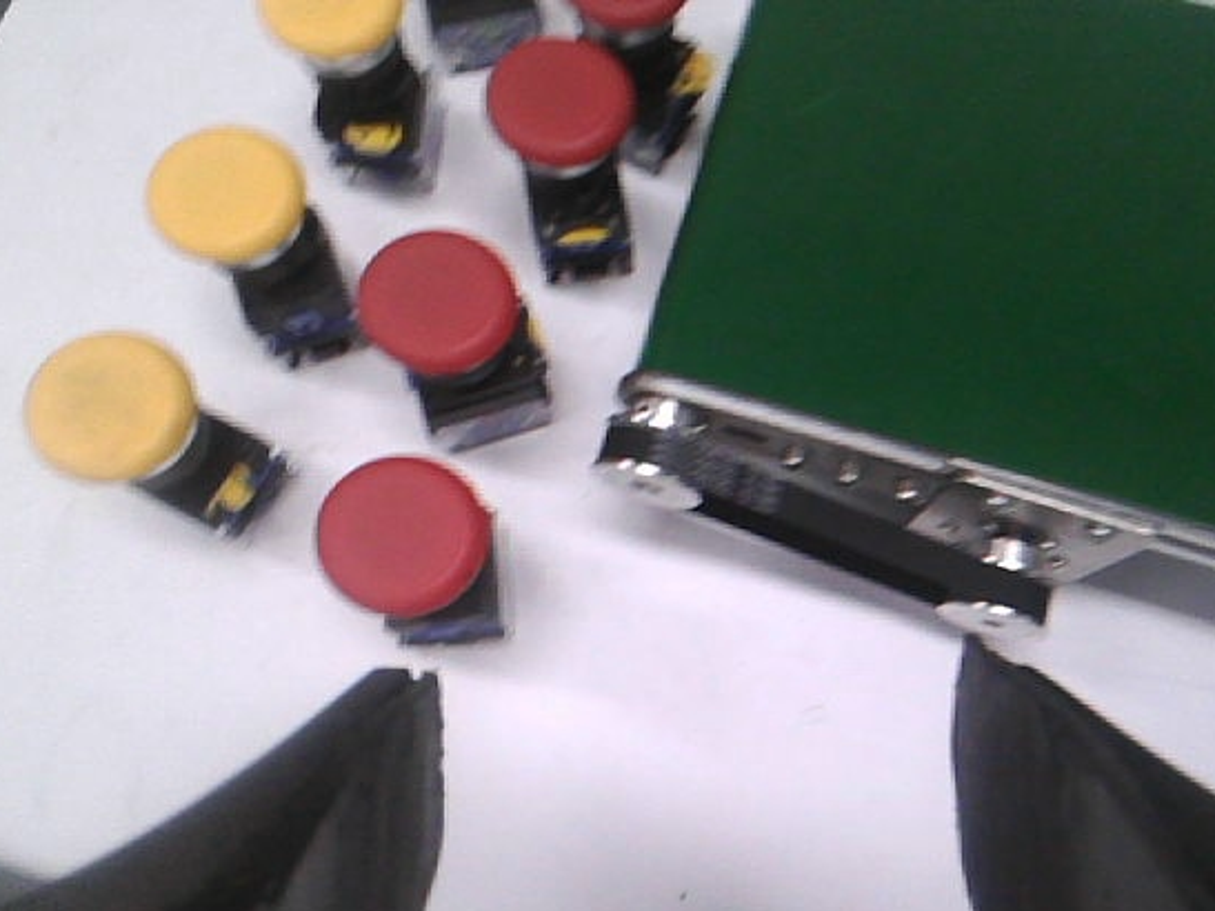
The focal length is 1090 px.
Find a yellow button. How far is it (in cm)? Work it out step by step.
Location: (112, 412)
Opposite edges: (111, 334), (111, 478)
Apparent size = 478 − 334 = 144 px
True size ≈ 3.5 cm
Distance = focal length × true size / apparent size = 1090 × 3.5 / 144 = 26.5 cm
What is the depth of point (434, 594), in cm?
24.5
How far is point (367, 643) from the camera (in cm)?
31.5
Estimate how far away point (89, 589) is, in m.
0.32
